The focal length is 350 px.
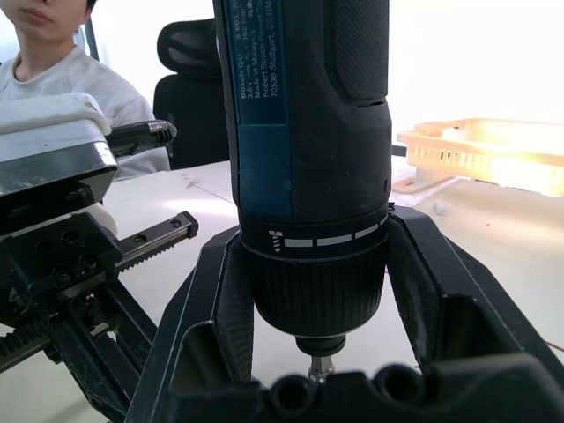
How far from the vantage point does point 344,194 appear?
72 mm

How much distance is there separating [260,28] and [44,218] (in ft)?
0.342

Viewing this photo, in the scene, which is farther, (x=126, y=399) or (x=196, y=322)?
(x=126, y=399)

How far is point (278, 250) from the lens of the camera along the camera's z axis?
76 mm

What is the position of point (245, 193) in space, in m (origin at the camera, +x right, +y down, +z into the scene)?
(-0.009, -0.004, 0.077)

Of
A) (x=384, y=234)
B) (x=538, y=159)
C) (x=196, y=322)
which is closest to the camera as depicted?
(x=196, y=322)

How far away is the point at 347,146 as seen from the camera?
6.9 cm

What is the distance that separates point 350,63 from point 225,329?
5.6 centimetres

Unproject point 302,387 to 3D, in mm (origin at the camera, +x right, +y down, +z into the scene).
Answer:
(3, 28, 55)

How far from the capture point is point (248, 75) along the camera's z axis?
6.7 cm

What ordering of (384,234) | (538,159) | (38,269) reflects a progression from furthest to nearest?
(538,159), (38,269), (384,234)

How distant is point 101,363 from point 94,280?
3.4cm

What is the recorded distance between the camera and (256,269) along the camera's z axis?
8.2 centimetres

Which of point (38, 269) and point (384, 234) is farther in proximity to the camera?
point (38, 269)

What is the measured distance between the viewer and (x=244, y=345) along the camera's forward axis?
7.4 cm

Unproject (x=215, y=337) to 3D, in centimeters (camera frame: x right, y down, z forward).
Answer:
(-1.2, 2.2, 6.2)

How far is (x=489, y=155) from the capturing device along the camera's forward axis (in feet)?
1.333

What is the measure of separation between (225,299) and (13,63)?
107.9 centimetres

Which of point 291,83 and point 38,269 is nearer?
point 291,83

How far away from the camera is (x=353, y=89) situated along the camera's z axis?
0.067 meters

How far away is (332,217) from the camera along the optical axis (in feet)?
0.239

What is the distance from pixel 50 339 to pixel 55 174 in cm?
7.0

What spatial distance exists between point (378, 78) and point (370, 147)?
0.014 meters
